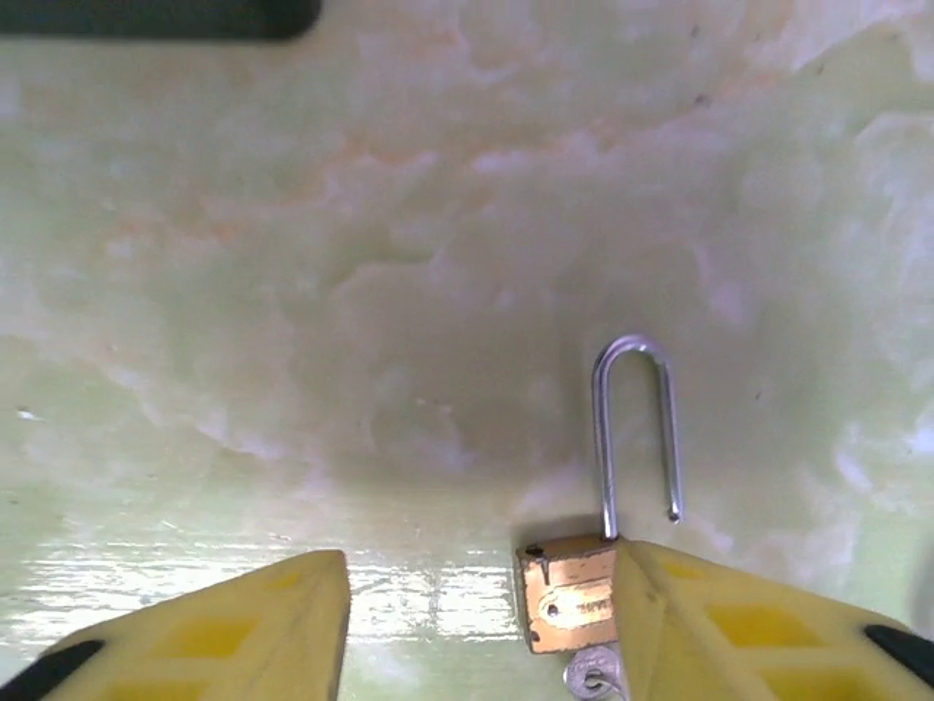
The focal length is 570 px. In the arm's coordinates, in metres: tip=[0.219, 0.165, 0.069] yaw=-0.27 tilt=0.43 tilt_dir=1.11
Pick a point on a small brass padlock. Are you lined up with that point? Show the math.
Small brass padlock: pixel (572, 599)
Going straight down, the gripper lands at: (461, 484)
Offset right in the picture ~ 0.028 m
Offset up in the picture ~ -0.031 m
Picture right, in the arm's axes = (cos(yaw), sin(yaw)) = (cos(-0.27), sin(-0.27)) = (0.964, -0.267)
Picture up, in the arm's axes = (-sin(yaw), cos(yaw)) = (0.267, 0.964)
Move = offset right * picture right + offset up * picture up = 0.028 * (0.964, -0.267) + (-0.031) * (0.267, 0.964) = (0.019, -0.037) m
Target = tip + move = (0.219, 0.165) + (0.019, -0.037) = (0.238, 0.128) m
Length of the move = sqrt(0.019**2 + (-0.037)**2) = 0.042 m
Lined up (within 0.02 m)? 0.042 >= 0.02, so no
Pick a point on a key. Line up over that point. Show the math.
Key: pixel (596, 675)
Going straight down, the gripper lands at: (461, 484)
Offset right in the picture ~ 0.037 m
Offset up in the picture ~ -0.057 m
Picture right, in the arm's axes = (cos(yaw), sin(yaw)) = (cos(-0.27), sin(-0.27)) = (0.964, -0.267)
Picture up, in the arm's axes = (-sin(yaw), cos(yaw)) = (0.267, 0.964)
Move = offset right * picture right + offset up * picture up = 0.037 * (0.964, -0.267) + (-0.057) * (0.267, 0.964) = (0.020, -0.065) m
Target = tip + move = (0.219, 0.165) + (0.020, -0.065) = (0.239, 0.100) m
Length of the move = sqrt(0.020**2 + (-0.065)**2) = 0.068 m
Lined up to begin with (within 0.02 m)? 0.068 >= 0.02, so no
